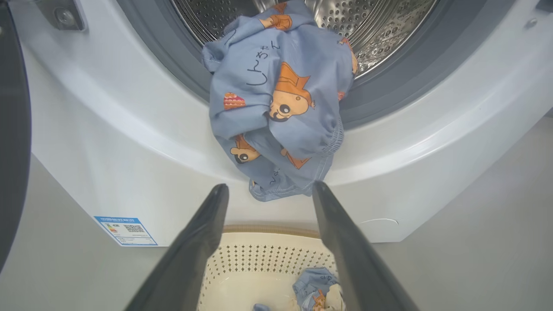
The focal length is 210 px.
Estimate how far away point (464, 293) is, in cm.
40.5
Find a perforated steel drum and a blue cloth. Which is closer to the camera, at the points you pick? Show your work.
Perforated steel drum: pixel (379, 23), depth ≈ 45.5 cm
Blue cloth: pixel (281, 63), depth ≈ 16.8 cm
Comparison: 16.8 < 45.5
Answer: blue cloth
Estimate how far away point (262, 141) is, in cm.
19.5
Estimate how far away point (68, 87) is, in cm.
17.8
